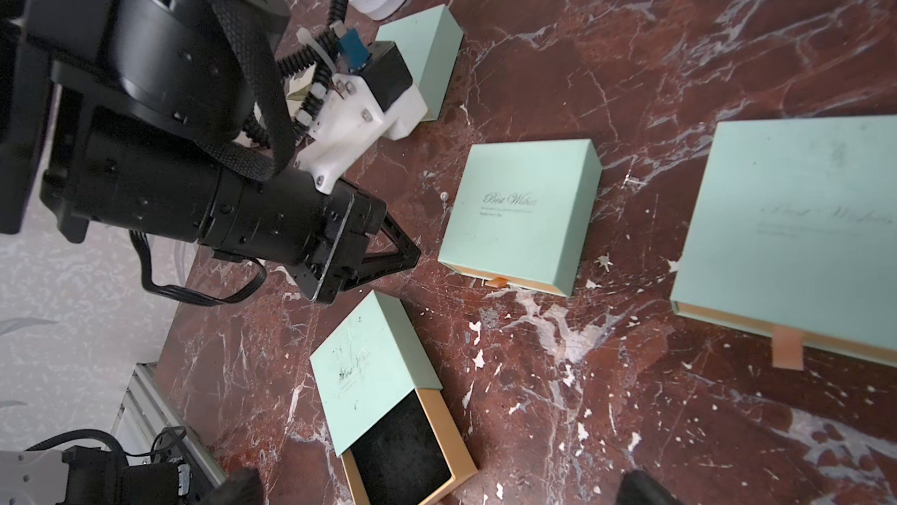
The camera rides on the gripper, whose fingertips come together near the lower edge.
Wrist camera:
Along the tool axis, the jewelry box at x=372, y=362 sits beyond the tool tip by 166 mm.
The left/right displacement of the jewelry box at x=372, y=362 relative to the tool tip is 51 mm to the left.
